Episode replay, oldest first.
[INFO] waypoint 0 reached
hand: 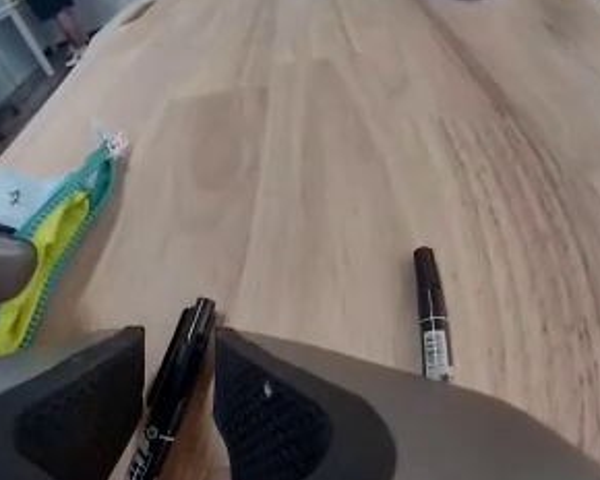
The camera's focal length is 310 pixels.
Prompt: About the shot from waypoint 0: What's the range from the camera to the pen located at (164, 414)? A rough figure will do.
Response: About 108 mm.

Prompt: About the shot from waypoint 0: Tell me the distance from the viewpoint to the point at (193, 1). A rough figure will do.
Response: Roughly 361 mm.

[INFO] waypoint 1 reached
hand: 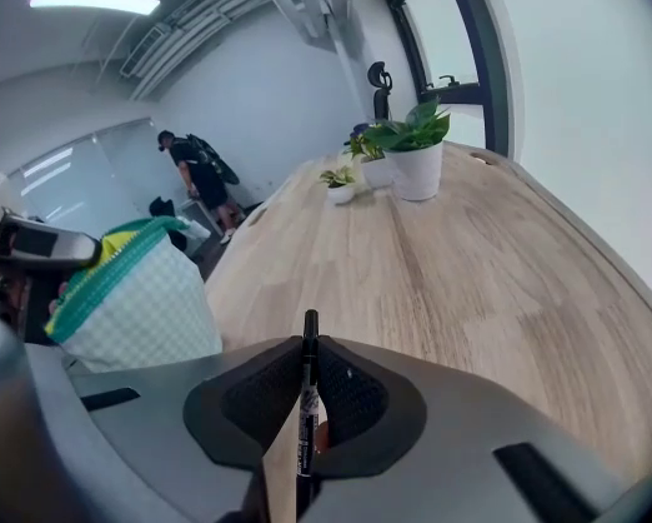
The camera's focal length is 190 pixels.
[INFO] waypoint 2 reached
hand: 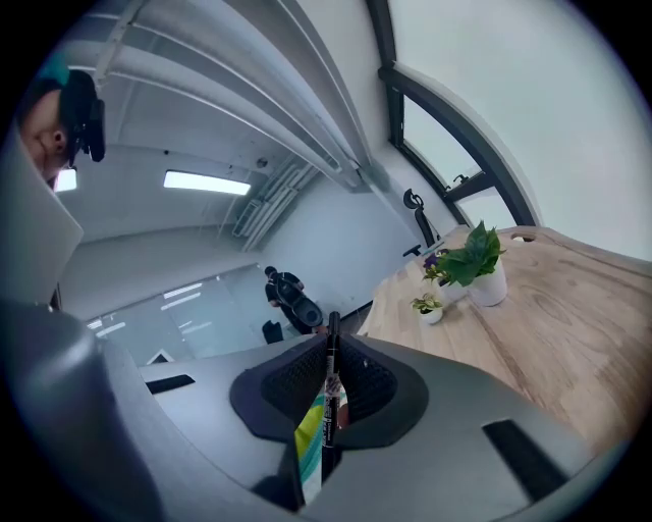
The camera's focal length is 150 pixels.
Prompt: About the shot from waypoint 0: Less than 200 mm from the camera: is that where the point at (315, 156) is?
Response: Yes

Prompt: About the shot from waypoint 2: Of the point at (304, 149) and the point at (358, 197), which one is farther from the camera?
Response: The point at (358, 197), it's more distant.

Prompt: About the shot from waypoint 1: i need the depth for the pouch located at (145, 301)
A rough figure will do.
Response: Depth: 110 mm.

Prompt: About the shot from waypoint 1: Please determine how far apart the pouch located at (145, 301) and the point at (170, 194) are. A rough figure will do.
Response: Just about 3475 mm.

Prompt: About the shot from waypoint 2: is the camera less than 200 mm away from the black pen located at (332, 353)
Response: Yes

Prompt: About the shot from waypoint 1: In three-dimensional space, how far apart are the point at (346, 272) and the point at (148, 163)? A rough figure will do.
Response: 3583 mm or so.

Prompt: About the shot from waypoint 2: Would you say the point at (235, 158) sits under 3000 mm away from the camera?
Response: Yes

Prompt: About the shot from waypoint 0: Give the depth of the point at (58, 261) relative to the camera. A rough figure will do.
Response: About 126 mm from the camera.

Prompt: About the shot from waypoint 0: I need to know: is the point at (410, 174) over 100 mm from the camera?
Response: Yes

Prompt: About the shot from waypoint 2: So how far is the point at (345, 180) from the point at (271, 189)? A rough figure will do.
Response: Straight line: 1470 mm.

